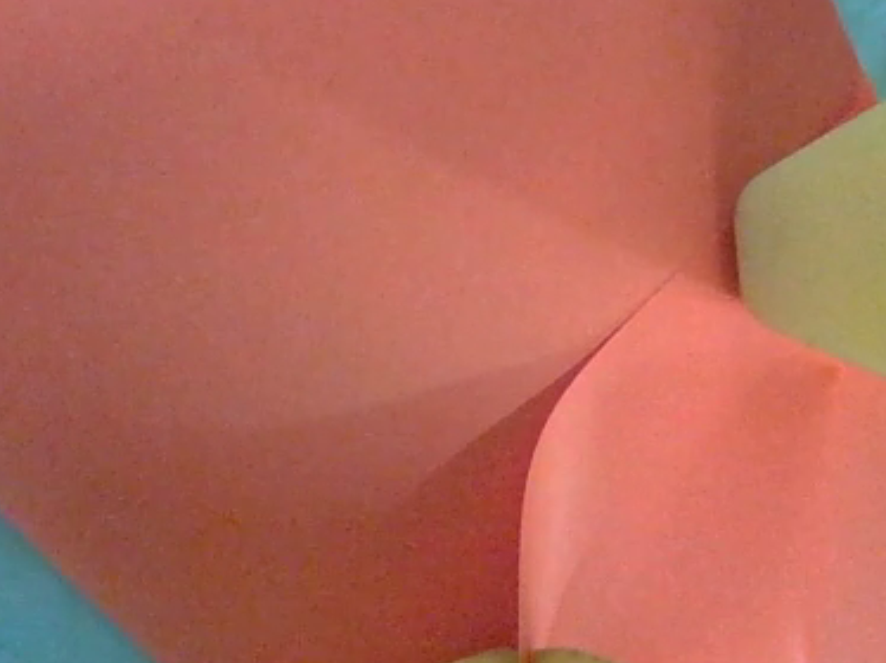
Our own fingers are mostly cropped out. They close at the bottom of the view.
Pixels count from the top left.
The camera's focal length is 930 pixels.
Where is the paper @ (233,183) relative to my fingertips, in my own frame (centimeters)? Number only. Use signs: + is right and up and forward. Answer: [-2.5, +4.7, +0.4]
